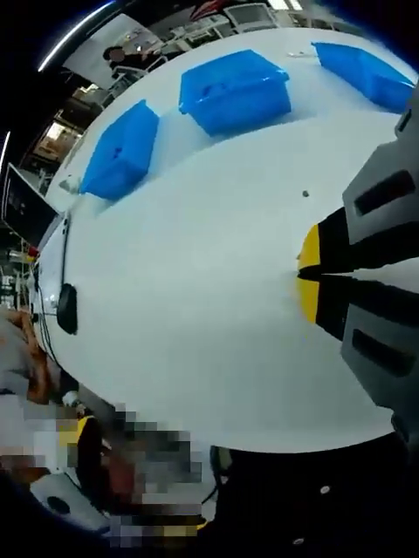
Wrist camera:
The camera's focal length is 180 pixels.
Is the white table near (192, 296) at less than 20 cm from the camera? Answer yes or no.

Yes.

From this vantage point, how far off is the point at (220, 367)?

14.2 cm.

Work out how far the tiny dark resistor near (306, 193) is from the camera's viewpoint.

12.3 cm.

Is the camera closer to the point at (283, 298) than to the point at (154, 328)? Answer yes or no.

Yes.

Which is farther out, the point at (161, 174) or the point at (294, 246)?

The point at (161, 174).

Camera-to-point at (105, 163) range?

25.3 cm.

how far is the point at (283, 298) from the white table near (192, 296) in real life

7.7 cm.

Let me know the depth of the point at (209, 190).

16.5 cm.

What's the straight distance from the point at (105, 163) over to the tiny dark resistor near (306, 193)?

33.2 cm.

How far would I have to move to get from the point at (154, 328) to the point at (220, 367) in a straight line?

7.9 cm.

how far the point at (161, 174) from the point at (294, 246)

17.7 cm.

